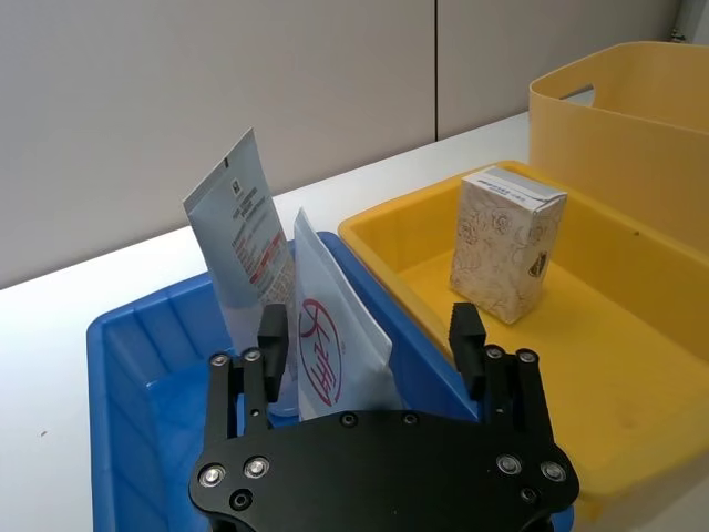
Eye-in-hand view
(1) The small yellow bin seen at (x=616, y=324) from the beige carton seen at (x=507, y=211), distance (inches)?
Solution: 5.0 in
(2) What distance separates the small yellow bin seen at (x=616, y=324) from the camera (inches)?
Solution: 12.0 in
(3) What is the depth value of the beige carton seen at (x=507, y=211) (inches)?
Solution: 10.4 in
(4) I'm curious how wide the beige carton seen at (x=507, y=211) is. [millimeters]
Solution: 63 mm
